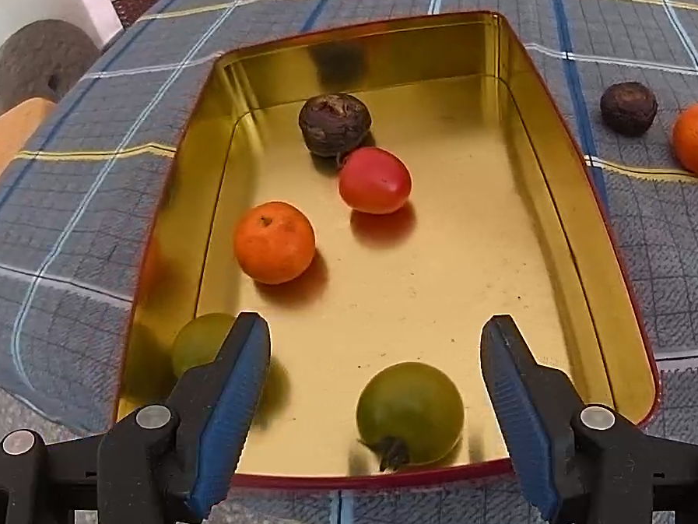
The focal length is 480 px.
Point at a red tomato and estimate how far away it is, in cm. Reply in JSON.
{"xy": [375, 180], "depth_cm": 21.7}
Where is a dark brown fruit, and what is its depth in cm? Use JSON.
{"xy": [334, 124], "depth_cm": 25.2}
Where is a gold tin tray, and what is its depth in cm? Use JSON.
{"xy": [558, 155], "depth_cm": 20.2}
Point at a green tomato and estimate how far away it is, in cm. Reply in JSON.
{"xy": [410, 413], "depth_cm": 13.9}
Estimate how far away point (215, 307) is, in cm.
21.2
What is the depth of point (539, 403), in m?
0.073
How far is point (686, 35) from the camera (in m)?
0.306
